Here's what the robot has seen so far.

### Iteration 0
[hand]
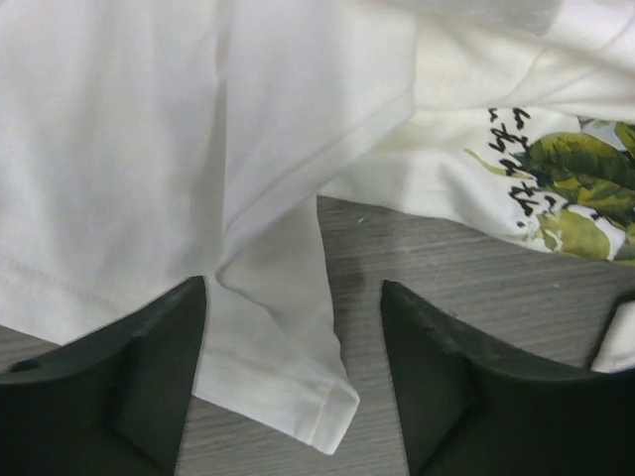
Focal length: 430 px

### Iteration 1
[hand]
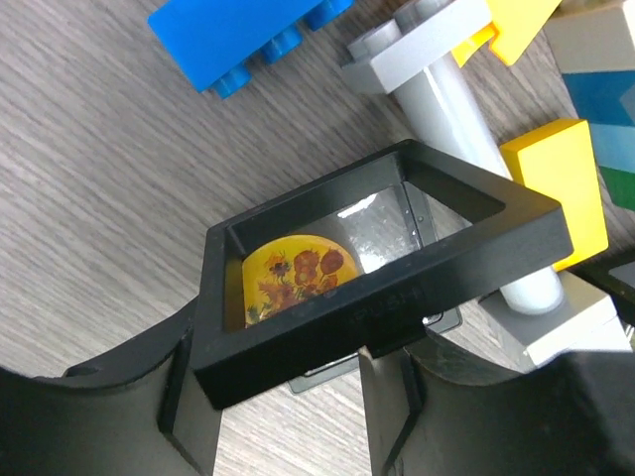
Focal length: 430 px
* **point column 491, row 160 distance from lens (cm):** 12.3

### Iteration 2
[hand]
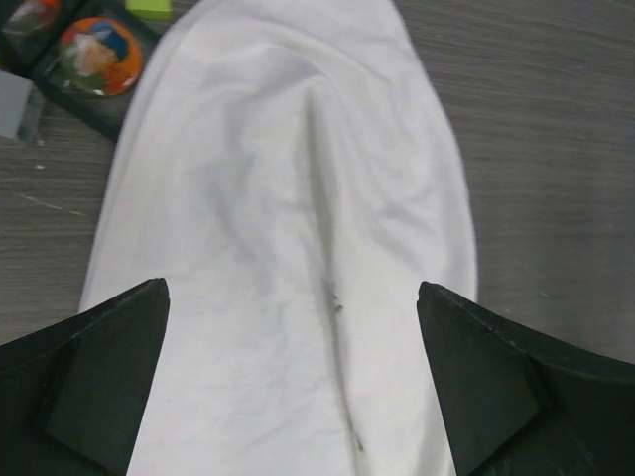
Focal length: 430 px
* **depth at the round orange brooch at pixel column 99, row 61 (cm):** 23.9
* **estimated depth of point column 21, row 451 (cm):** 6.9
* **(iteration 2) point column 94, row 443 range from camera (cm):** 9.4
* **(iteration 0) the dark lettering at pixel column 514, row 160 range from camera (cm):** 16.2

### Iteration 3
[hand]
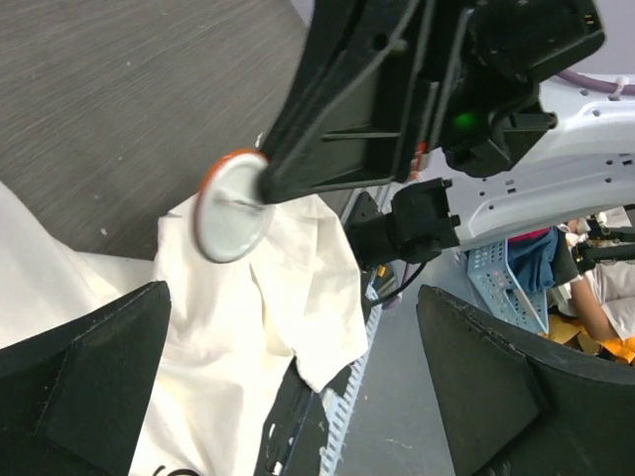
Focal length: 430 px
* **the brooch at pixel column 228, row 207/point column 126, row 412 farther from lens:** brooch at pixel column 228, row 207
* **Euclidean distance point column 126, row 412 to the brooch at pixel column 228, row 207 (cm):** 7.3
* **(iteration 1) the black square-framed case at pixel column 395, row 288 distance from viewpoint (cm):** 7.3
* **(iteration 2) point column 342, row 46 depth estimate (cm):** 30.4
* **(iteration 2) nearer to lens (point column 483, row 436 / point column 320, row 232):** point column 483, row 436
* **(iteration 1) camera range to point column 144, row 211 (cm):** 13.7
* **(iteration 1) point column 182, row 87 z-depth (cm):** 12.8
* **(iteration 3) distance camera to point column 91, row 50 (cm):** 37.1
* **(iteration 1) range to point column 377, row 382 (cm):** 10.2
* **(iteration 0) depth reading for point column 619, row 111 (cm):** 16.3
